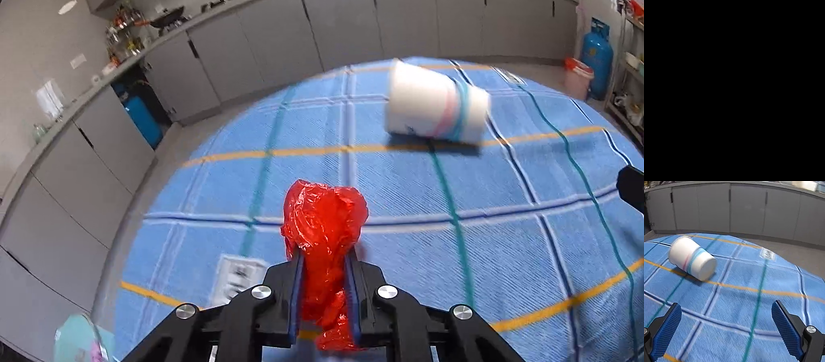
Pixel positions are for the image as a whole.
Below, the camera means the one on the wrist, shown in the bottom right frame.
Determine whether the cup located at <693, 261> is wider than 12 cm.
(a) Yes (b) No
(b) No
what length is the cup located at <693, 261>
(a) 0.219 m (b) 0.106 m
(b) 0.106 m
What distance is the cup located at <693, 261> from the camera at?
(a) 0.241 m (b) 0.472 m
(a) 0.241 m
